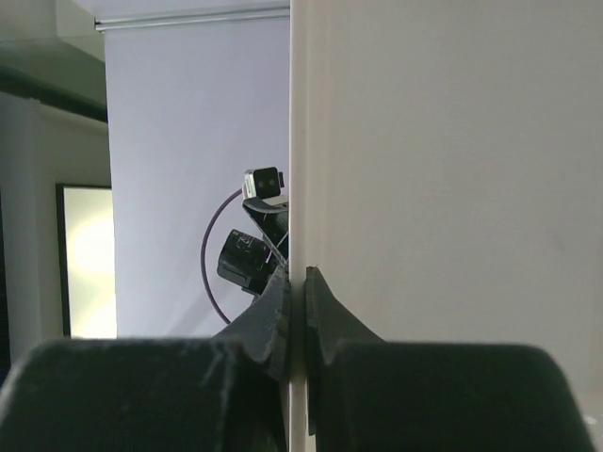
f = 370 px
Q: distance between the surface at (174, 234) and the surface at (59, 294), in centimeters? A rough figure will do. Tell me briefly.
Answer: distance from the surface at (174, 234) to the surface at (59, 294) is roughly 226 centimeters
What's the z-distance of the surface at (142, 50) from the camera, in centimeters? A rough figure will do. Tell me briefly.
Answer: The estimated depth of the surface at (142, 50) from the camera is 96 centimeters.
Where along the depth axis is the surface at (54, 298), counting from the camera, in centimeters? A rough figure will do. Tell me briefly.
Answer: The estimated depth of the surface at (54, 298) from the camera is 257 centimeters.
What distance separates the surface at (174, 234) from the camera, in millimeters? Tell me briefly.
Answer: The camera is separated from the surface at (174, 234) by 961 millimeters.
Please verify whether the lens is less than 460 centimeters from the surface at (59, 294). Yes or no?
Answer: Yes
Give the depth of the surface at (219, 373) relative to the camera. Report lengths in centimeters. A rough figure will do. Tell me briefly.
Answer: The range from the camera to the surface at (219, 373) is 3 centimeters.
